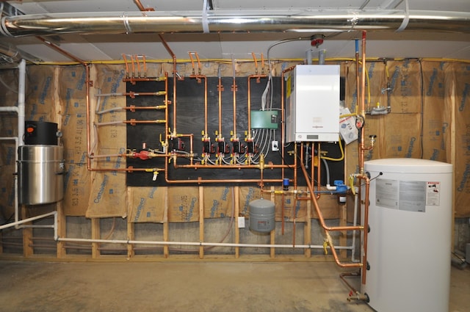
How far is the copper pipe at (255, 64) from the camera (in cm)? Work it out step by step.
Edges: (253, 52), (257, 74)
True size ≈ 26.3 cm
Size in the image = √((257 - 253)² + (74 - 52)²) = 22 px
Focal length ≈ 200 px
Distance = focal length × true size / size in the image = 200 × 26.3 / 22 = 239.1 cm
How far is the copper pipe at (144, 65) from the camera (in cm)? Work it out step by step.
Edges: (143, 54), (144, 77)
True size ≈ 27.6 cm
Size in the image = √((144 - 143)² + (77 - 54)²) = 23 px
Distance = focal length × true size / size in the image = 200 × 27.6 / 23 = 240.0 cm
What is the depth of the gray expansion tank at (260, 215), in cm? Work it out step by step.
Edges: (261, 198), (261, 233)
True size ≈ 36.6 cm
Size in the image = 233 - 198 = 35 px
Distance = focal length × true size / size in the image = 200 × 36.6 / 35 = 209.1 cm
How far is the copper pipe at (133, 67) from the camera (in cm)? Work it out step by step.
Edges: (132, 55), (134, 76)
True size ≈ 26.8 cm
Size in the image = √((134 - 132)² + (76 - 55)²) = 21 px
Distance = focal length × true size / size in the image = 200 × 26.8 / 21 = 255.2 cm
